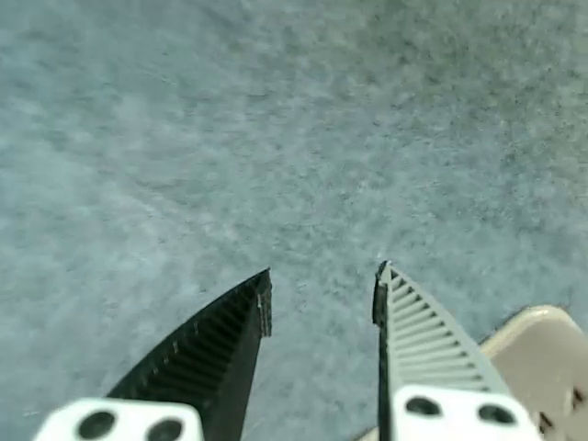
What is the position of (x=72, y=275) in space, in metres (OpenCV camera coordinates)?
(-0.096, 0.024, 0.182)

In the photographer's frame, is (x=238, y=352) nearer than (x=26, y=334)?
Yes

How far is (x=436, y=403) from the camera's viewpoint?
75 millimetres

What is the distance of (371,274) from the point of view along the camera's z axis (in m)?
0.187

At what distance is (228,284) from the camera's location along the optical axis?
0.186 metres

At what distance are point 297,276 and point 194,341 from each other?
92 mm

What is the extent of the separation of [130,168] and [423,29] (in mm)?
135

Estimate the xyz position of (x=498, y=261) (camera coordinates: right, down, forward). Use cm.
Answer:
(9.3, 1.9, 18.9)

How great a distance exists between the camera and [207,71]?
17.1 centimetres

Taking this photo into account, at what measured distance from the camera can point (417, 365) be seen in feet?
0.288

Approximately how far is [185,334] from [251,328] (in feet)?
0.061

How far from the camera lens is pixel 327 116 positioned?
176 millimetres

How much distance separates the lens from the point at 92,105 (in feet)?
0.561

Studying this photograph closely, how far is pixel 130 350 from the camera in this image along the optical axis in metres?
0.188

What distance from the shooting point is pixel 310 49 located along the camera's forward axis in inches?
6.75

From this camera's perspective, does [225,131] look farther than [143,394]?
Yes

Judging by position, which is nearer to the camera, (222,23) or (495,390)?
(495,390)

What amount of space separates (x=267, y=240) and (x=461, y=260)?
0.088 m

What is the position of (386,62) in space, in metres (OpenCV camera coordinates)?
(0.039, -0.066, 0.173)

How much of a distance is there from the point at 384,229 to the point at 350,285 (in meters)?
0.030
